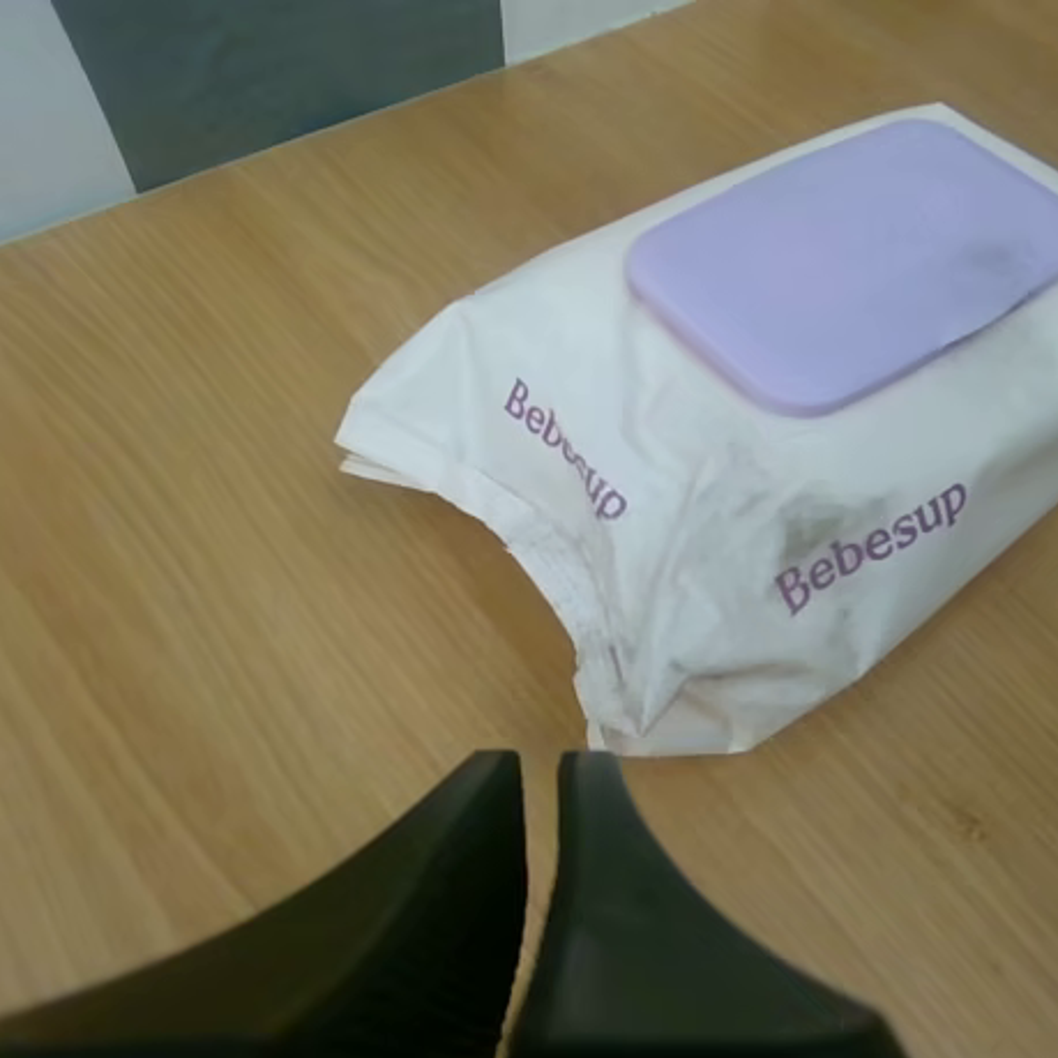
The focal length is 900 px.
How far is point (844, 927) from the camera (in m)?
0.20
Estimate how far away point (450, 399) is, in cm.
21.5
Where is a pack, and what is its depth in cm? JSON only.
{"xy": [807, 496], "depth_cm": 18.2}
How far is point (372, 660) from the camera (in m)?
0.23
